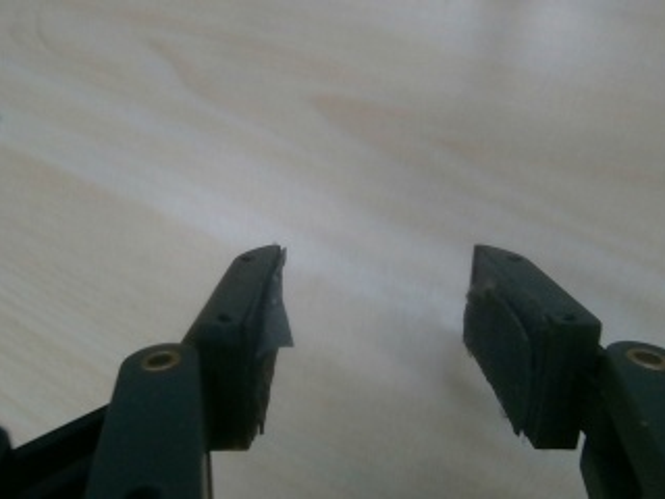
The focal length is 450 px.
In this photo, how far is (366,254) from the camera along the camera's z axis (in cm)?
14.6

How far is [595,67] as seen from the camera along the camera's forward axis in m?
0.16

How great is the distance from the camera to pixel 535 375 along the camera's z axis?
0.238 ft

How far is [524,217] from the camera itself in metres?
0.14

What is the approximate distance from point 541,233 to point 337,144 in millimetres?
75

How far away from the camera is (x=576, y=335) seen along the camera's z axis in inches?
2.71

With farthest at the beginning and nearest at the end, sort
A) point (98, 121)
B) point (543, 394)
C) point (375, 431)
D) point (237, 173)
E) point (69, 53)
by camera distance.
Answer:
point (69, 53) > point (98, 121) > point (237, 173) > point (375, 431) > point (543, 394)

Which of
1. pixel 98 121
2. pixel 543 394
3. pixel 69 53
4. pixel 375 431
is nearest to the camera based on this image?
pixel 543 394

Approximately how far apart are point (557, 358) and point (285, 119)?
0.13 metres

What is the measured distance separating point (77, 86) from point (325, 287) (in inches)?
5.83

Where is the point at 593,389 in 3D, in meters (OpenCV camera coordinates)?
(0.040, 0.021, 0.068)

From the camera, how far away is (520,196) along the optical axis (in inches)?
5.73

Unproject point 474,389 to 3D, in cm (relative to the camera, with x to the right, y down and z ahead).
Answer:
(4.0, 3.9, 12.5)

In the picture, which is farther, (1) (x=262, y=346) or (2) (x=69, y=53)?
(2) (x=69, y=53)

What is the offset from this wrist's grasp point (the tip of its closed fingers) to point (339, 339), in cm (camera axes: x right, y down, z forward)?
(-0.8, 2.1, 2.4)

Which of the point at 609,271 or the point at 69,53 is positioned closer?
the point at 609,271

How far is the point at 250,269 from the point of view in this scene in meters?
0.09

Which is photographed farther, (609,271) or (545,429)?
(609,271)

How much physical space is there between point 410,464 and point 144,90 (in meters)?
0.17

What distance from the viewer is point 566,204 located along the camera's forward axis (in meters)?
0.14

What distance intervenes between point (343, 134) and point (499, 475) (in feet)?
0.39

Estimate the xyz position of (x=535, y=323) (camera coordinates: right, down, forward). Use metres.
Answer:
(0.033, 0.012, 0.073)

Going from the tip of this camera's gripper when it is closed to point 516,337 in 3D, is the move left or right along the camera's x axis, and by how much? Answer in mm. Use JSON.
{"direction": "right", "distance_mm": 22}

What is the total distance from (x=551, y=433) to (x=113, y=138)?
0.18m

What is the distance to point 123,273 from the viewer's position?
0.16 metres

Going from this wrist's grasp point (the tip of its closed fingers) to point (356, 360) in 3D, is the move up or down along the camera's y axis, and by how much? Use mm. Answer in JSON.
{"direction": "down", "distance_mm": 26}

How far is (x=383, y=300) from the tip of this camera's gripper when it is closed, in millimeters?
29
